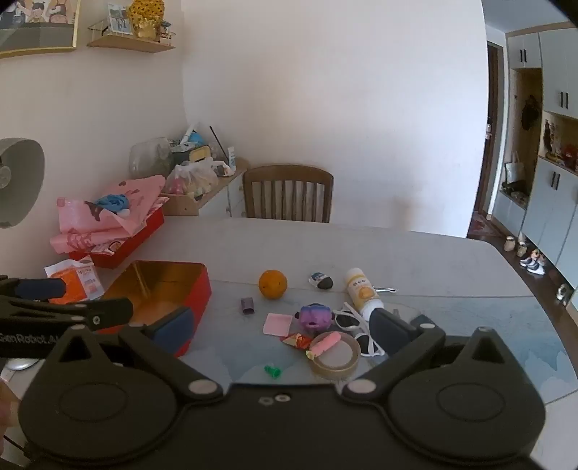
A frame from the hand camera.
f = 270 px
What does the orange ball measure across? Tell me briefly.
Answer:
Just about 53 mm.
